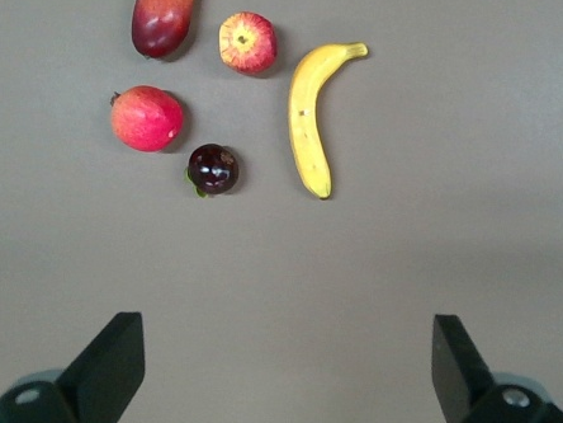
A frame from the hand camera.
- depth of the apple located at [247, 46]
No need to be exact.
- About 552 mm from the camera.
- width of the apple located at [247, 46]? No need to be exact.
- It measures about 63 mm.
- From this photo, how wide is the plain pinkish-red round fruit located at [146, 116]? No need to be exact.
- It's about 79 mm across.
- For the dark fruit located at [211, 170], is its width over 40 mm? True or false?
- true
